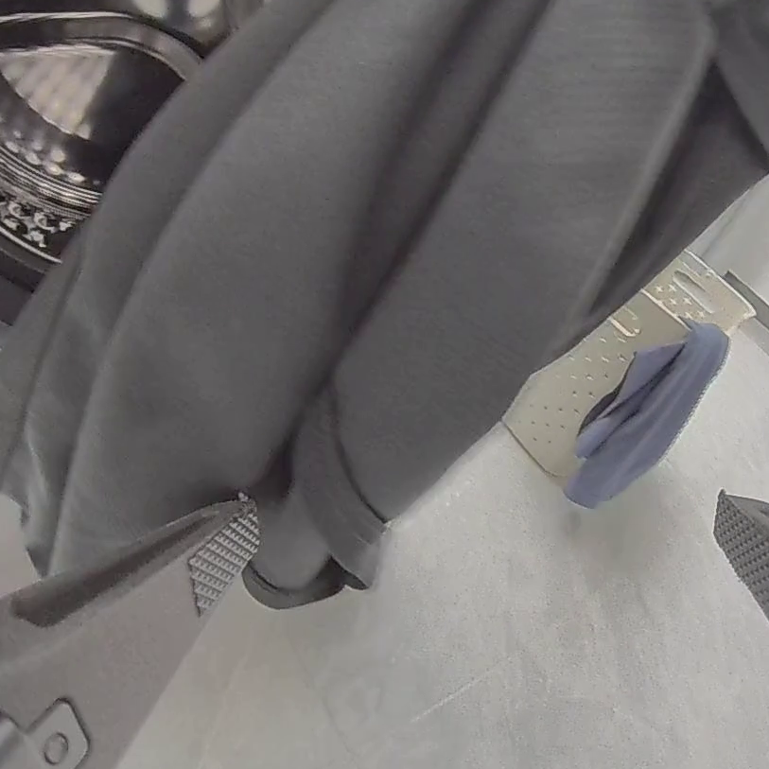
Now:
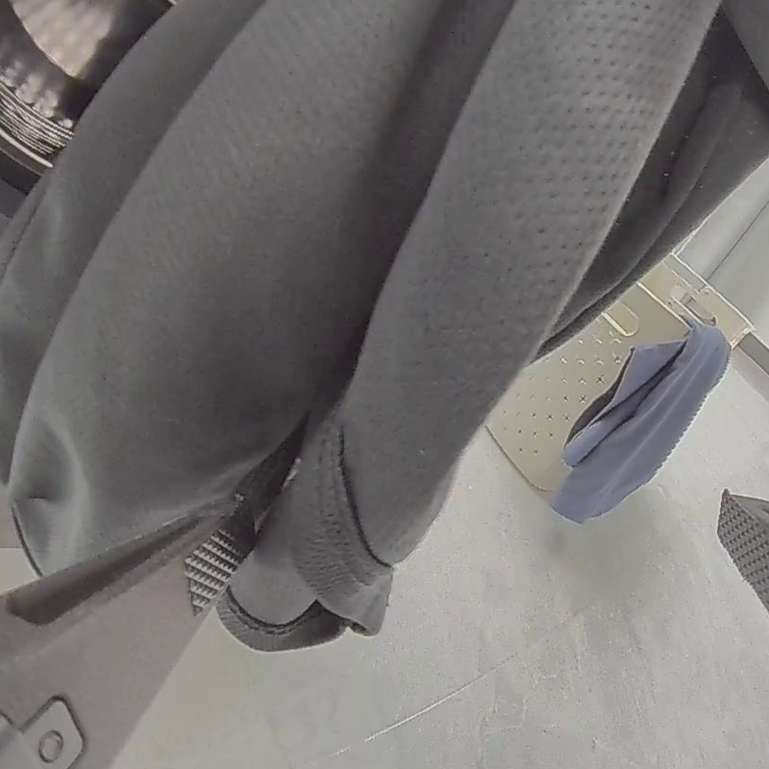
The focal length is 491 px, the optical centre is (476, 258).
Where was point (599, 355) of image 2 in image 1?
[604, 353]
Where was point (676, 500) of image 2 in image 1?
[684, 474]
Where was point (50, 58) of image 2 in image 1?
[49, 119]
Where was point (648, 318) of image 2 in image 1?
[649, 320]
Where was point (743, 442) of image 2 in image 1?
[749, 407]
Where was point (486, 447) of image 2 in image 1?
[502, 439]
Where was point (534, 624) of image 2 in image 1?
[554, 605]
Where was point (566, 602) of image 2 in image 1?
[582, 582]
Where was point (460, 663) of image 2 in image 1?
[489, 646]
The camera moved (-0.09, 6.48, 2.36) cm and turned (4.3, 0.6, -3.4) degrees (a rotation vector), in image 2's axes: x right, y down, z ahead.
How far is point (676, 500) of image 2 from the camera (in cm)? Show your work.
Same point in image 1: (684, 474)
Lens distortion: too large to triangulate
Depth ~ 88.8 cm
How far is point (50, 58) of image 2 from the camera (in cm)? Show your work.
Same point in image 1: (49, 119)
Lens distortion: too large to triangulate
Depth ~ 33.5 cm
